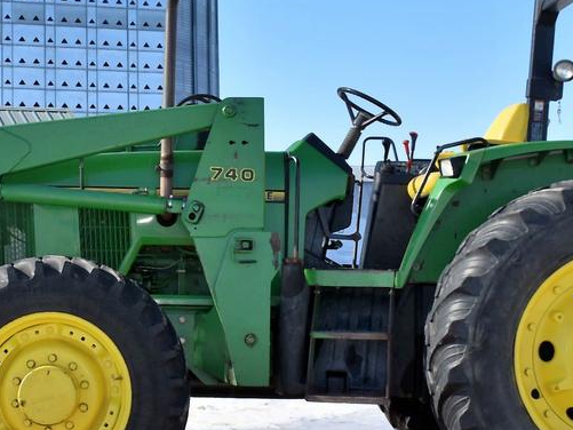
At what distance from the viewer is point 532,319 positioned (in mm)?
5167

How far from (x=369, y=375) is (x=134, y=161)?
1583mm

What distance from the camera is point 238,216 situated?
552 centimetres

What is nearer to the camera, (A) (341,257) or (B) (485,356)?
(B) (485,356)

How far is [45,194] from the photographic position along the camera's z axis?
18.5 feet

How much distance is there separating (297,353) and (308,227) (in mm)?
657

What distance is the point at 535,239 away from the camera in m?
5.11

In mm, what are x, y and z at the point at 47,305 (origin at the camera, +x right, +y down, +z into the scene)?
(-1024, 392, 5034)

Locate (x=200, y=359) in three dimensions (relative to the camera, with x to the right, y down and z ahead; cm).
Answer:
(-41, 69, 565)

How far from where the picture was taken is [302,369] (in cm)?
562

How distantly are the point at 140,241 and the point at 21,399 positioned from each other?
3.35ft

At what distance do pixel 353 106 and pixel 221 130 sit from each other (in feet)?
3.13

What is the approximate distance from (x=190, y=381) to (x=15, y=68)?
23494mm

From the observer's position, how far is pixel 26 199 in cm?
561

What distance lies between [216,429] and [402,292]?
2.76 meters

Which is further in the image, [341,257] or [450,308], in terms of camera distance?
[341,257]

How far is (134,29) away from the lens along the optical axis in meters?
29.2

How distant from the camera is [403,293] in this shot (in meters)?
5.68

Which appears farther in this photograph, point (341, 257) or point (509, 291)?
point (341, 257)

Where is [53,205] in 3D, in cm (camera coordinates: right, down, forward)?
(-113, -5, 570)

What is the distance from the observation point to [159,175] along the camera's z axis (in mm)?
5858
